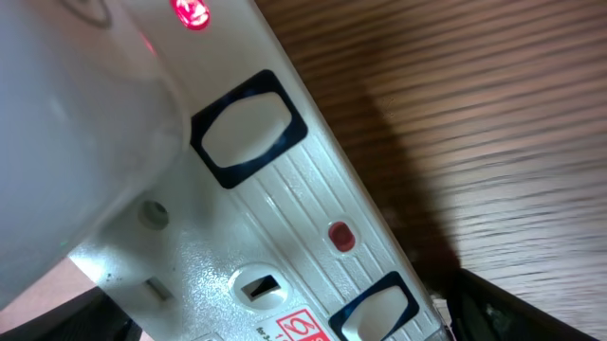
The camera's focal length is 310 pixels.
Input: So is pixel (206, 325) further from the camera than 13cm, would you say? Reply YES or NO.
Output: NO
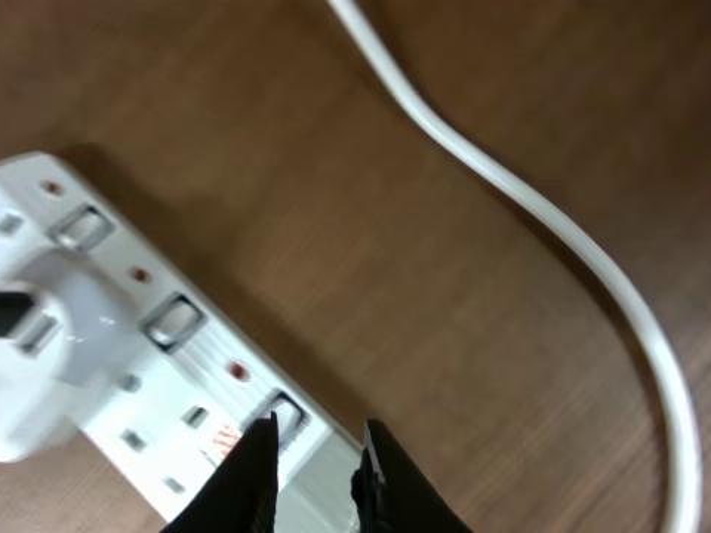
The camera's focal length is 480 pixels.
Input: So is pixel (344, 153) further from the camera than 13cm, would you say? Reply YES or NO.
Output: YES
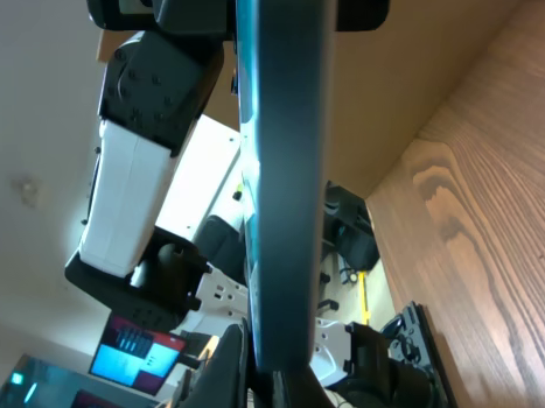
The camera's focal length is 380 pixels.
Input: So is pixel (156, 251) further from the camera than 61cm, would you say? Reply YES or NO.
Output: NO
